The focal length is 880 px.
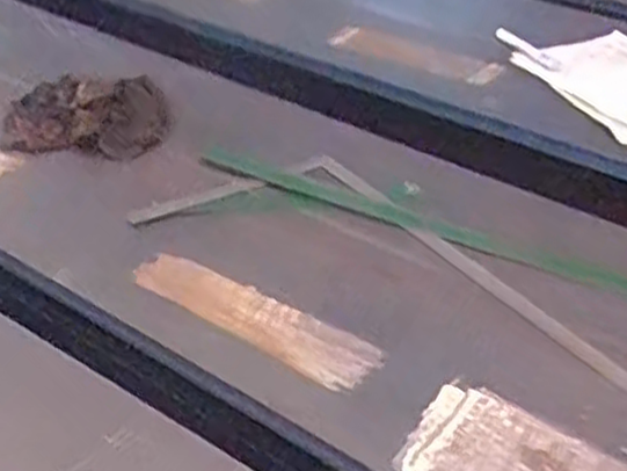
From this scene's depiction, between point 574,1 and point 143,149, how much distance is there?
763mm

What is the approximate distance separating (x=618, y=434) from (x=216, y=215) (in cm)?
46.8

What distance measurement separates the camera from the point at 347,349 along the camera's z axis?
2.562 ft

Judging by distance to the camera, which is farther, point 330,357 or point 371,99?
point 371,99

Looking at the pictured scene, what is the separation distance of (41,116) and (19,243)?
0.710 ft

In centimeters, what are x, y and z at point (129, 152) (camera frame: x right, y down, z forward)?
(-21.7, -9.8, 104.4)

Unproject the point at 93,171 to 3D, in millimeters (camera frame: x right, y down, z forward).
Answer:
(-253, -74, 1019)

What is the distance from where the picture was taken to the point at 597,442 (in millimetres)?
692

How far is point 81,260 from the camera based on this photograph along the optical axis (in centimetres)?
89.4

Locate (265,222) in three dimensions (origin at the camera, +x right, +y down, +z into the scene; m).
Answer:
(-0.050, -0.014, 0.937)

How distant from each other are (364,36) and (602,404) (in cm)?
69.0

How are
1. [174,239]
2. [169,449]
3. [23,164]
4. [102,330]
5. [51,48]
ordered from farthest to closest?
1. [51,48]
2. [23,164]
3. [174,239]
4. [102,330]
5. [169,449]

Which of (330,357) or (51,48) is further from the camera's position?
(51,48)

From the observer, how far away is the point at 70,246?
910mm

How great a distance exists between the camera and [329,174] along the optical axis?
3.296 ft

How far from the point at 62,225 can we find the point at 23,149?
16.2 centimetres

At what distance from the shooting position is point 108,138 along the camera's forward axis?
1.053 meters

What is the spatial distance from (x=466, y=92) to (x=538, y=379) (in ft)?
1.792

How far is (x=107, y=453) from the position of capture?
70.6cm

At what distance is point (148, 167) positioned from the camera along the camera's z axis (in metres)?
1.018

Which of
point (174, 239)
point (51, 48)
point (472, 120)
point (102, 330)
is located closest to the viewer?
point (102, 330)

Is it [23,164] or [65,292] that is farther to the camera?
[23,164]

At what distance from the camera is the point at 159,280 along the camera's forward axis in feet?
2.822
